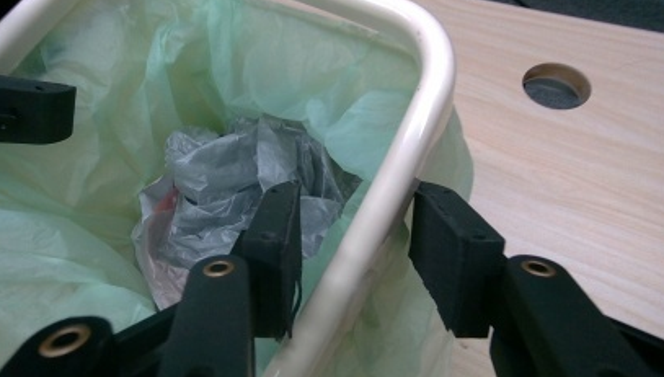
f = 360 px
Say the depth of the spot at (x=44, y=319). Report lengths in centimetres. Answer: 9.4 cm.
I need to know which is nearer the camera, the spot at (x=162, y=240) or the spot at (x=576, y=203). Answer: The spot at (x=162, y=240).
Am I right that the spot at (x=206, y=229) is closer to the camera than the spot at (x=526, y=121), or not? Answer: Yes.
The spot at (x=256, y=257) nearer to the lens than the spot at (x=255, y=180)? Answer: Yes.
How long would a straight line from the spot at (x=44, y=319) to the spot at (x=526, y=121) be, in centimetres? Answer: 30.1 cm.
